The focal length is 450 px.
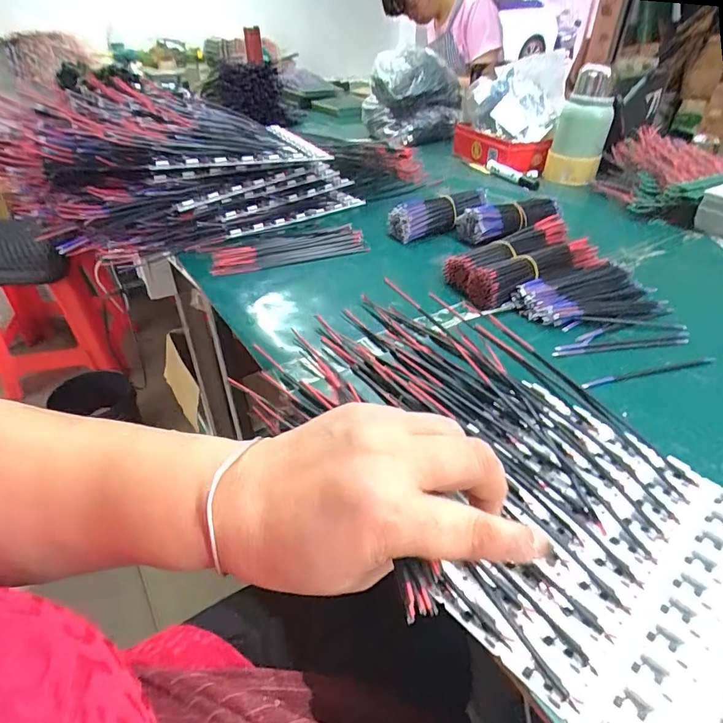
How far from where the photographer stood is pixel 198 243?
0.599 metres

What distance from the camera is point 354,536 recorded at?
7.12 inches

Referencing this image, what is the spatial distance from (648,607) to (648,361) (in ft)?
0.831

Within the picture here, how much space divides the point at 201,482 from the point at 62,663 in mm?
82

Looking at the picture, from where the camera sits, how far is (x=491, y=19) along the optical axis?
5.396 ft

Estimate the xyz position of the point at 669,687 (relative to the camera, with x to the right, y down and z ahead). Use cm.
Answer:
(14.7, 15.5, 21.6)

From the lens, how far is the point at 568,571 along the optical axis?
0.854ft

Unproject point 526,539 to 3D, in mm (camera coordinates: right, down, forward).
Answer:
(74, 79, 202)

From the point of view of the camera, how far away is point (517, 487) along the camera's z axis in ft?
0.986

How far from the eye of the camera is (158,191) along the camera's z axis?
558 mm

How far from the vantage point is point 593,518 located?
28.6cm

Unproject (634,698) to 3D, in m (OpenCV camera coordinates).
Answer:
(0.128, 0.158, 0.212)

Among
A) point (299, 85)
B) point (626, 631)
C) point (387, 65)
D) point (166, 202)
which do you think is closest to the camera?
point (626, 631)

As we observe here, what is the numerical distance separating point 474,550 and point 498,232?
513mm

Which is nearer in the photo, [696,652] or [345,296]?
[696,652]

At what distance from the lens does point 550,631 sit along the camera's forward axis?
0.236 metres

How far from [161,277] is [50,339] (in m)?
1.242

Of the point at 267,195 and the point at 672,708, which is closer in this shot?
the point at 672,708

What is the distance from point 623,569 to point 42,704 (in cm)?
27.7

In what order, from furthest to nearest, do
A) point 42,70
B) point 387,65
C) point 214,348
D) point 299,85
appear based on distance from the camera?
point 42,70 > point 299,85 > point 387,65 > point 214,348

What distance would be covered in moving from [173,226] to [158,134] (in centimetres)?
13.1

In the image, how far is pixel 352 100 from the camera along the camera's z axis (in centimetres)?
147.9

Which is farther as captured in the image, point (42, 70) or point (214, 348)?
point (42, 70)
